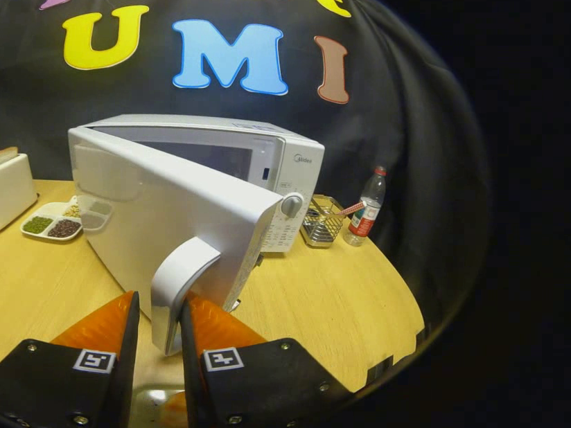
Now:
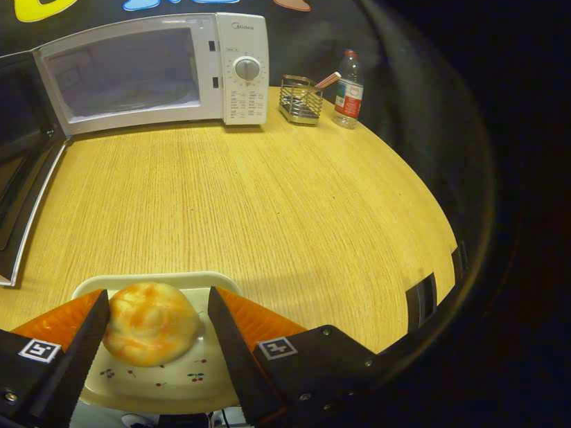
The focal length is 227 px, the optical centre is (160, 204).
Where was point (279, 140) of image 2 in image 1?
[297, 266]
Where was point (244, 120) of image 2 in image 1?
[271, 248]
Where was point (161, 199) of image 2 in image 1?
hidden
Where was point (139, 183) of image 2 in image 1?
hidden
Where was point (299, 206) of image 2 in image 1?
[305, 332]
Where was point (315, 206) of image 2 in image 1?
[317, 331]
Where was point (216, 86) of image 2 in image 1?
hidden
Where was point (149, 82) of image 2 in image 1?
hidden
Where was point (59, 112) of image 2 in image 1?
hidden
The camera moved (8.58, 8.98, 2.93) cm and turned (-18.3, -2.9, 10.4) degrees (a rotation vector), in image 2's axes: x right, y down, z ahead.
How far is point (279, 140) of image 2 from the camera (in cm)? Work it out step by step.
In image 1: (297, 266)
Lens distortion: too large to triangulate
Depth by eye ≈ 33.0 cm
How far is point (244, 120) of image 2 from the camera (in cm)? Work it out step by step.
In image 1: (271, 248)
Lens distortion: too large to triangulate
Depth by eye ≈ 34.5 cm
